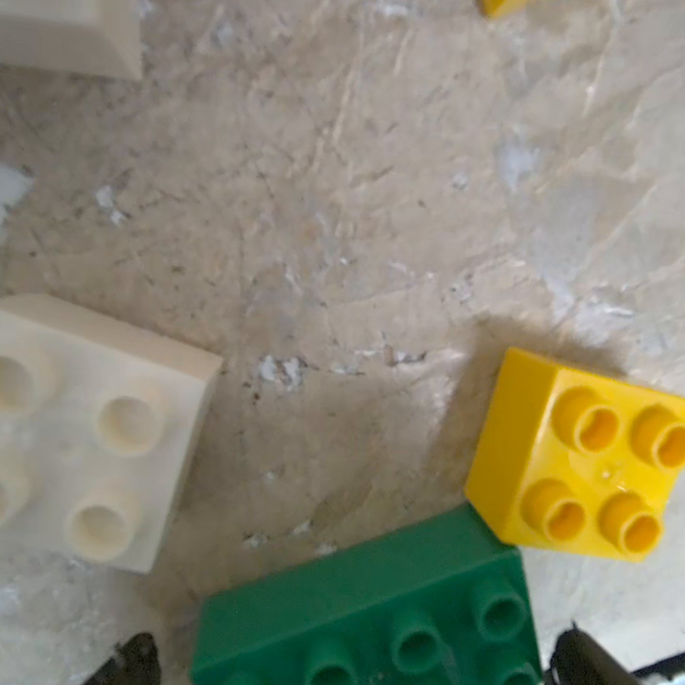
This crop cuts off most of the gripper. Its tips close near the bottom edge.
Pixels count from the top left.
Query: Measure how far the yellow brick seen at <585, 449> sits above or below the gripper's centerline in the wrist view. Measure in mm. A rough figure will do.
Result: Just 44 mm up.
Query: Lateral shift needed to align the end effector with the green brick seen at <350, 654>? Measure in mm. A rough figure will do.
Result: Roughly 3 mm to the left.
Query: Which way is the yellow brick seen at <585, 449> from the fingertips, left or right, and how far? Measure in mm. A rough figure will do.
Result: For the yellow brick seen at <585, 449>: 38 mm to the right.
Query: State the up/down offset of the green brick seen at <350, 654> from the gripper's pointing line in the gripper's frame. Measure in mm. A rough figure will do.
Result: Offset is 10 mm up.
